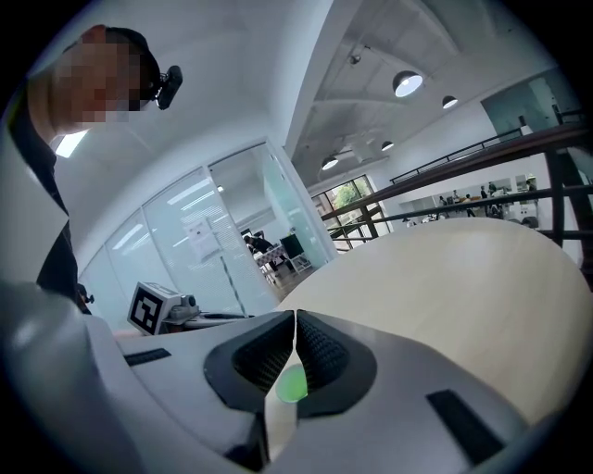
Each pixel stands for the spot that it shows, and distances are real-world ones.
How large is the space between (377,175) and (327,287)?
690.2 cm

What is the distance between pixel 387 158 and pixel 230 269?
7.39m

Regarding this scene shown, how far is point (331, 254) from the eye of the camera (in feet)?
6.04

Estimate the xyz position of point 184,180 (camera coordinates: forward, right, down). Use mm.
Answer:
(1453, -1466, -757)

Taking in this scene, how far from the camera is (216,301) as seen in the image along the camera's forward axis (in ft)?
5.10

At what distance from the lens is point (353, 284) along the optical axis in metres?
0.50

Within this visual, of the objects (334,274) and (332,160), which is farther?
(332,160)

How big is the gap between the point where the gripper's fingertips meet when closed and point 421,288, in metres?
0.40

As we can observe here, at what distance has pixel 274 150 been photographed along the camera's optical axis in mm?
1683

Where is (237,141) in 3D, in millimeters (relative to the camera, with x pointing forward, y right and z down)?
(1586, -810, -1314)

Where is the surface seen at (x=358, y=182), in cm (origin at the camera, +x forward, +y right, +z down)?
(575.8, 271.5, -248.8)

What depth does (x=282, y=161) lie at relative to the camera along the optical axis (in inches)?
66.99

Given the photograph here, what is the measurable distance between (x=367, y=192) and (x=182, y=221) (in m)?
6.68

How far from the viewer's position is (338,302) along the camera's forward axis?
449 millimetres

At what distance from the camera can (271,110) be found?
1.49 metres

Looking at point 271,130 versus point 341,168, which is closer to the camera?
point 271,130

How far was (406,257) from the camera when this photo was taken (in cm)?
45.8

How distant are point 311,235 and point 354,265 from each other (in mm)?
1339

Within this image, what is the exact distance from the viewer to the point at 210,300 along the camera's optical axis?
153.8 centimetres

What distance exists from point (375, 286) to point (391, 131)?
6.98 meters

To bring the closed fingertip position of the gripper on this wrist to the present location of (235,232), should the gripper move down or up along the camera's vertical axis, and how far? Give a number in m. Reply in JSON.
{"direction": "up", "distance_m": 0.117}

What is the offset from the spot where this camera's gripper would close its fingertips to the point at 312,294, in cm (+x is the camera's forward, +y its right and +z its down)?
(47.5, 7.3, 19.4)

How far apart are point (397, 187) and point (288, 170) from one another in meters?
1.34

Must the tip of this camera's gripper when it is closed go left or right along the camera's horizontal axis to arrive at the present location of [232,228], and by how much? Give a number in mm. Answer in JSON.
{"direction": "left", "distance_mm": 787}

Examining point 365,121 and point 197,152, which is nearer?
point 197,152

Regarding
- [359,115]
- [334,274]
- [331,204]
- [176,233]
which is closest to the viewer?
[334,274]

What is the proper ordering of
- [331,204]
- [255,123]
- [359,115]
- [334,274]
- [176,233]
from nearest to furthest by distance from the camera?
[334,274]
[176,233]
[255,123]
[359,115]
[331,204]
